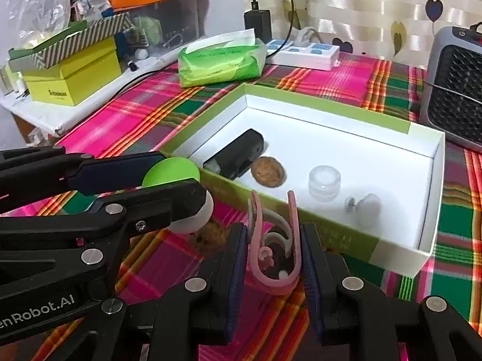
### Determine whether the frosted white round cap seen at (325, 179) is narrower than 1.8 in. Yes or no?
Yes.

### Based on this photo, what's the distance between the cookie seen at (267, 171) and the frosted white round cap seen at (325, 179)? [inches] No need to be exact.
2 in.

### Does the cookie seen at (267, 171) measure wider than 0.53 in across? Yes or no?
Yes.

